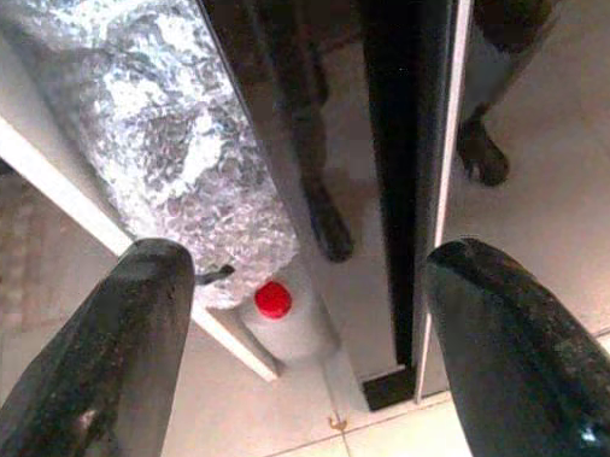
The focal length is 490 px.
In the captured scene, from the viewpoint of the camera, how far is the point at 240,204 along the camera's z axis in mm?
286

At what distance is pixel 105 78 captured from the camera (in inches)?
9.12

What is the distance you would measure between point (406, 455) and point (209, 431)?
0.301 meters

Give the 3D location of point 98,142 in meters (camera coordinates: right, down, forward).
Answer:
(-0.115, -0.048, 0.268)

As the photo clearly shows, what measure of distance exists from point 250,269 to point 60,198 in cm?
12.9

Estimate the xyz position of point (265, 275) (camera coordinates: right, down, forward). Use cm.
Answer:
(-2.8, 3.3, 34.8)

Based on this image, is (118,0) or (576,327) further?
(118,0)

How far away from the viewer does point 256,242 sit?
31.5 cm

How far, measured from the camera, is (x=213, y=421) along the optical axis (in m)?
0.765

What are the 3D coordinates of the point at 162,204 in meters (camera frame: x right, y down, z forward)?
(-0.084, -0.014, 0.285)

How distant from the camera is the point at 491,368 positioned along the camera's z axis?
3.02 inches

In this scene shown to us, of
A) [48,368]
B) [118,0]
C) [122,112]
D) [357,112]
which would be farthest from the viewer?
[122,112]

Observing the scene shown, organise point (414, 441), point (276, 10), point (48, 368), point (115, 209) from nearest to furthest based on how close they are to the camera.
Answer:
point (48, 368), point (276, 10), point (115, 209), point (414, 441)

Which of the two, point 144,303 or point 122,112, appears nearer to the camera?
point 144,303

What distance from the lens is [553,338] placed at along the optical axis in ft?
0.217

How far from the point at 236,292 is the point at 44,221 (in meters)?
0.813

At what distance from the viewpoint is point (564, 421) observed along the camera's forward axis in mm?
60

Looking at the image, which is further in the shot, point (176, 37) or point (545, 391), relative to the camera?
point (176, 37)

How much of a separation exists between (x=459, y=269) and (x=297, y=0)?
0.078 m

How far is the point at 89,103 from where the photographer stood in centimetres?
24.8

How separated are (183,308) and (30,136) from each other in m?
0.233

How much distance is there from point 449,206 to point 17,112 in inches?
9.35

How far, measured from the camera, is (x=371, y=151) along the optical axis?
18.1cm
